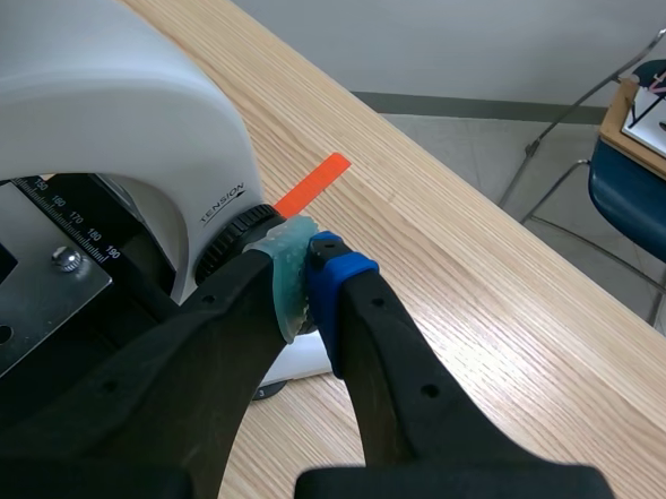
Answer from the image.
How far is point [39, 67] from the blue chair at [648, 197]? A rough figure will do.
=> 995 millimeters or so.
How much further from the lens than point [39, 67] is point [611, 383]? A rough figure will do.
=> About 262 millimeters.
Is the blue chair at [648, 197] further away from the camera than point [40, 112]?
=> yep
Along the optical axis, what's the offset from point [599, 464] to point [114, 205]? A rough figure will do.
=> I'd say -157 millimeters.
